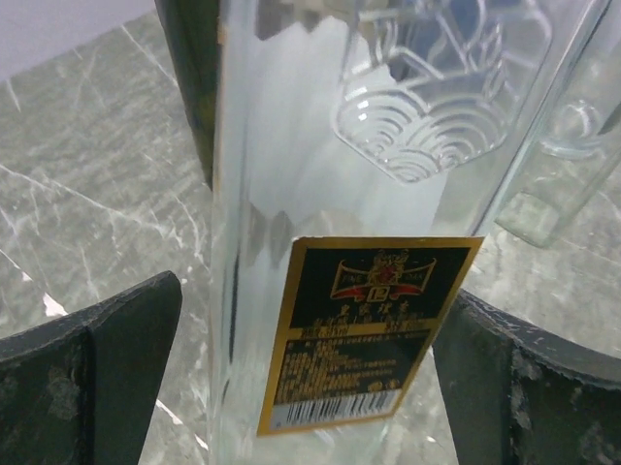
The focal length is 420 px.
Query: How far away does the black-and-gold label at (364,329) sit from the point where this was shot?
Result: about 9.3 centimetres
Query: Please estimate how far the black-and-gold label at (364,329) lies from point (561,357).
Result: about 3.9 centimetres
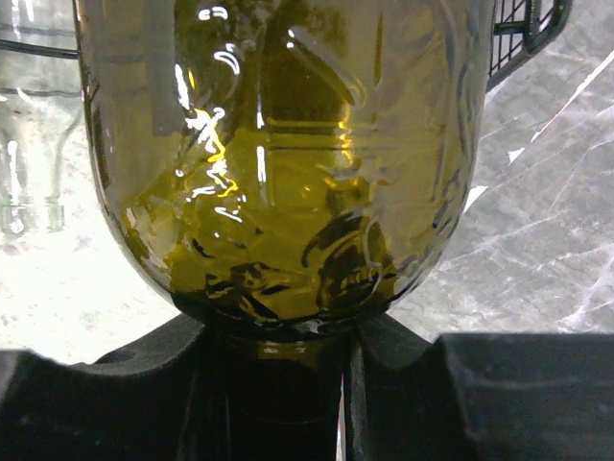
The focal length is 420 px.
Query: How far away does point (365,310) sit from the point where this was shot?
Result: about 8.7 centimetres
Query: Please estimate how far point (583,93) lies from point (431,113).
Result: about 20.7 centimetres
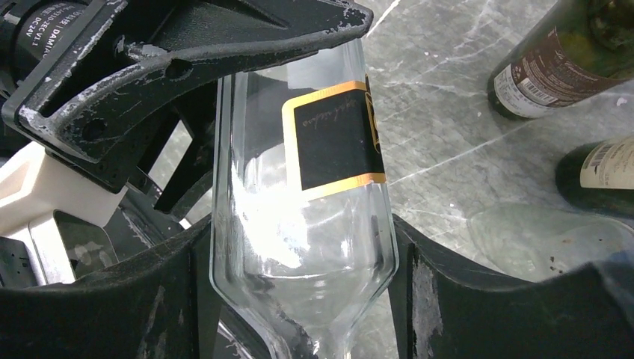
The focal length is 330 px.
Query: How far away does the wine bottle at (306,188) sit from the point where this was shot?
Result: about 11.4 centimetres
Query: Please estimate how far point (109,256) lies from point (348,81).
Result: about 13.6 centimetres
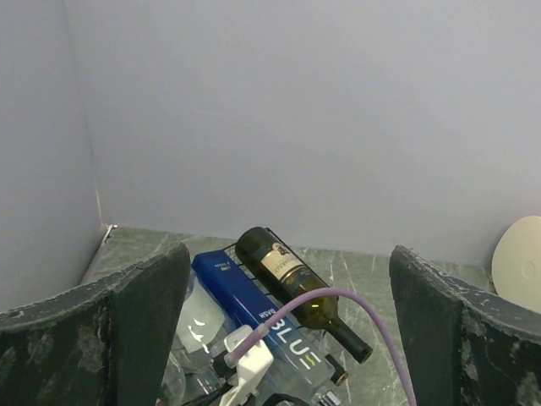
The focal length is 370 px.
Query: How far away does the dark bottle at (293,279) sit from the point where this was shot?
Result: about 59.3 centimetres
Query: Please estimate how far the dark bottle at (293,279) lies from point (380,254).
Result: about 41.0 centimetres
